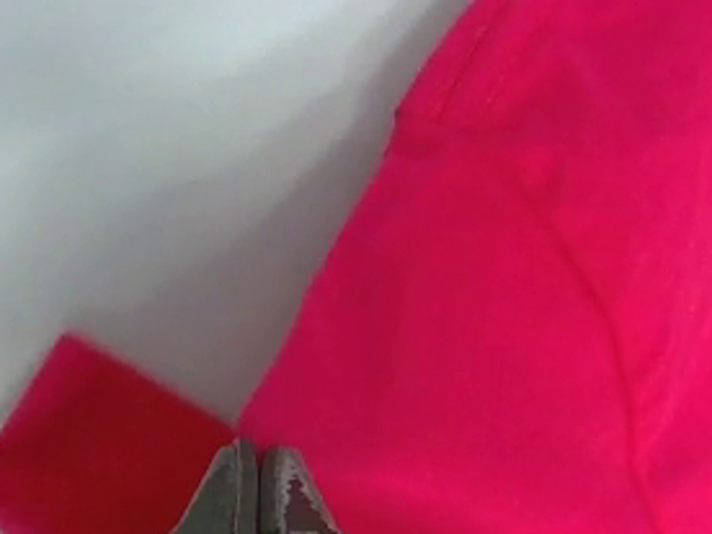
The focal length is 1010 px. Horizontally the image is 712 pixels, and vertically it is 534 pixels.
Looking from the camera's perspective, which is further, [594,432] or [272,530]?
[594,432]

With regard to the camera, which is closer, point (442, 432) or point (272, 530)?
point (272, 530)

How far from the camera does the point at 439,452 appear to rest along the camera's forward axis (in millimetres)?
224

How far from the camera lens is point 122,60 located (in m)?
0.189

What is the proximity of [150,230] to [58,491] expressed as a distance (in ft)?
0.176

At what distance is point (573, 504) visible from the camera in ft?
0.782

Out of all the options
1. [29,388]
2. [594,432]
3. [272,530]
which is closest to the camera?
[272,530]

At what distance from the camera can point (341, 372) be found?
0.214 m

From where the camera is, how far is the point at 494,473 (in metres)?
0.229

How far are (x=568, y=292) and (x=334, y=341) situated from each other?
0.055 m

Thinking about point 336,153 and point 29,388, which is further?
point 336,153

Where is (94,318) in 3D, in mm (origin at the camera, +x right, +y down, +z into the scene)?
(-51, 10, 191)

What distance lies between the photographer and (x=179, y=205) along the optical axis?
19.6cm

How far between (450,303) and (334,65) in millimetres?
56

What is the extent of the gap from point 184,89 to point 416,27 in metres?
0.051

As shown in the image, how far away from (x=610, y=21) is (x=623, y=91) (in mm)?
15

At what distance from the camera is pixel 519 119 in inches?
8.74

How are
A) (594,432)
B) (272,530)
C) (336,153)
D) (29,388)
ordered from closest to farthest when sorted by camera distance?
(272,530)
(29,388)
(336,153)
(594,432)

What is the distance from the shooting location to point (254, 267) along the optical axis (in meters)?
0.203

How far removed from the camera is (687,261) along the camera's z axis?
240 mm

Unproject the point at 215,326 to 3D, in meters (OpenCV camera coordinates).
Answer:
(-0.028, 0.012, 0.202)

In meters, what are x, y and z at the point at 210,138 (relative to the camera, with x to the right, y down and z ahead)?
(-0.029, -0.025, 0.197)

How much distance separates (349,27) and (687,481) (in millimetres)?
137
